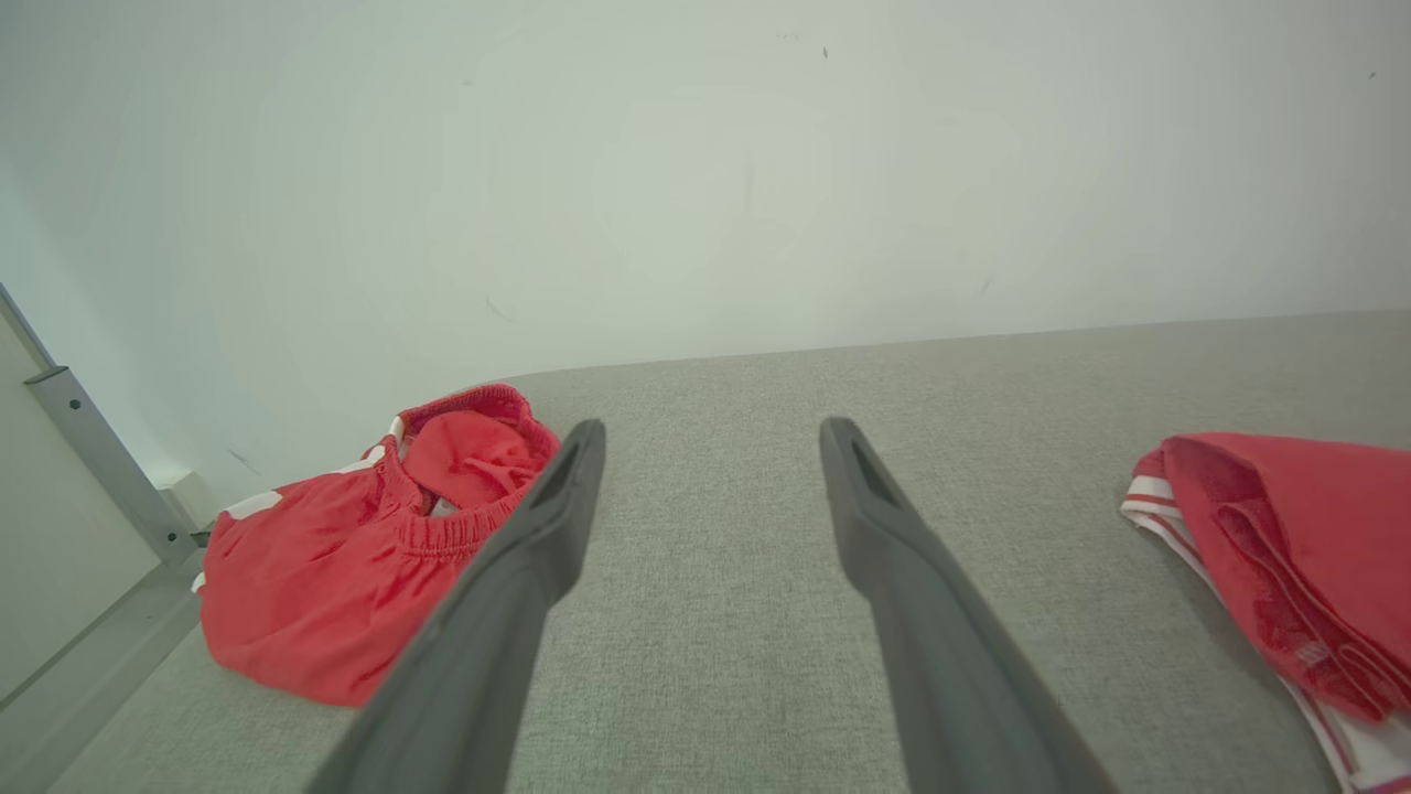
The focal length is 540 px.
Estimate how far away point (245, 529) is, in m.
0.321
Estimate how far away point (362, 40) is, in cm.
52.5
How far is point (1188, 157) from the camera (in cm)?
53.1
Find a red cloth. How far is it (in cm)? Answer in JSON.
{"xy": [335, 564], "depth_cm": 28.0}
